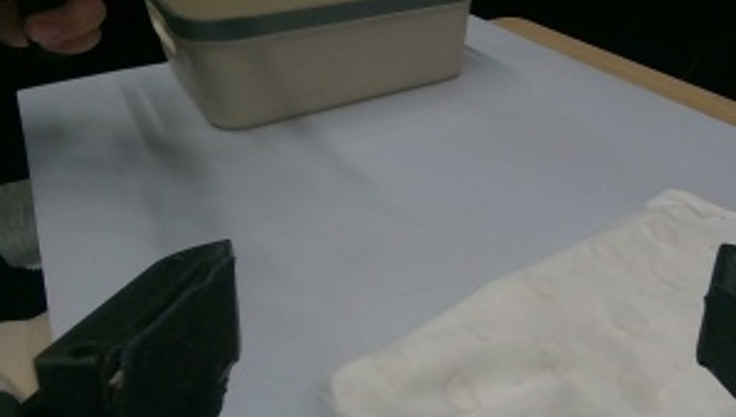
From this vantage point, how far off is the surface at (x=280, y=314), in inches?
11 inches, roughly.
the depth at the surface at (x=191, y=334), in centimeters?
The surface at (x=191, y=334) sits about 7 centimeters away.
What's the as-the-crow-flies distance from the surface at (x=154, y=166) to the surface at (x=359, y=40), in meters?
0.19 meters or so.
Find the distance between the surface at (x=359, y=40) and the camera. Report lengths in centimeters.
The surface at (x=359, y=40) sits about 44 centimeters away.
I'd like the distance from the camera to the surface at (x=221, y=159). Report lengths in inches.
Depth: 16 inches.
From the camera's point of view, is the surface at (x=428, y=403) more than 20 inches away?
No
